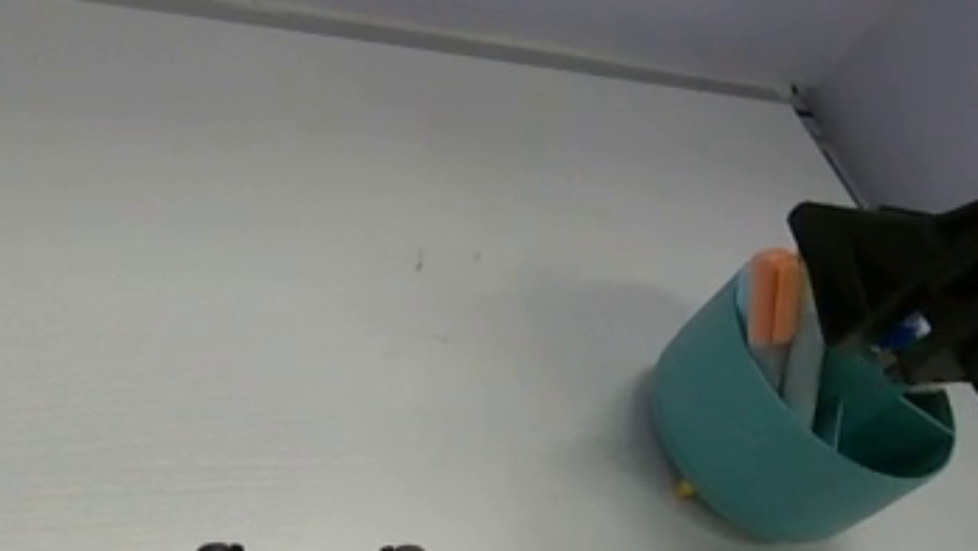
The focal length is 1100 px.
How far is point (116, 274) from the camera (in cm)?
52.9
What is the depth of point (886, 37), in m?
0.92
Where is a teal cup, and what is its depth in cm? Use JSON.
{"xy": [788, 482], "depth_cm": 55.4}
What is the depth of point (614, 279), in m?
0.69
